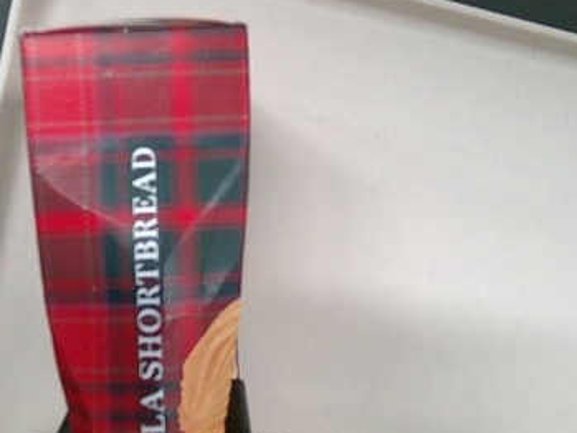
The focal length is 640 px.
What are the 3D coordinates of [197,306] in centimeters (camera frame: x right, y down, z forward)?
(-1.7, 1.7, 11.8)

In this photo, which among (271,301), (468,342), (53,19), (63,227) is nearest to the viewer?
(63,227)

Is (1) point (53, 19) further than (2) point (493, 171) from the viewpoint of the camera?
No

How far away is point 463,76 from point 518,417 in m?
0.129

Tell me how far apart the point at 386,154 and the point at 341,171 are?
0.018 metres

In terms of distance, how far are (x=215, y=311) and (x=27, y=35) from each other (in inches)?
2.33

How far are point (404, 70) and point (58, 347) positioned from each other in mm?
166

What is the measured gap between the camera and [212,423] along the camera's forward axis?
0.124 m

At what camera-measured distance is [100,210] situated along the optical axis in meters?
0.110

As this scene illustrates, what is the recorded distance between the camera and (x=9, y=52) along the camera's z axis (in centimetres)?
19.7

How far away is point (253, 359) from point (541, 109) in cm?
14.1

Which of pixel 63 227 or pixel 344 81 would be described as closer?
pixel 63 227

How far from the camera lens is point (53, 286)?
11.2 centimetres

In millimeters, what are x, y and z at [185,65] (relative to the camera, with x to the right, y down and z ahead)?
(-18, -26, 109)

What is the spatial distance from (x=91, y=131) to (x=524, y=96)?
188 mm

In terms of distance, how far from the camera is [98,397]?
117 millimetres

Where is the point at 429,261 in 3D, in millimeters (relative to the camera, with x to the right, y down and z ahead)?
(50, 16, 243)

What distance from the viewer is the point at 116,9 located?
0.209m

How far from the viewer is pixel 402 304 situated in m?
0.241

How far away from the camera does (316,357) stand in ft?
0.766

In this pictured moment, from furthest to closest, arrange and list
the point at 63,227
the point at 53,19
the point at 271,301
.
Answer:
the point at 271,301 > the point at 53,19 > the point at 63,227

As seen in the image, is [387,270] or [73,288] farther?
[387,270]

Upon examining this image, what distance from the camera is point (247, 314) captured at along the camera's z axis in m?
0.226
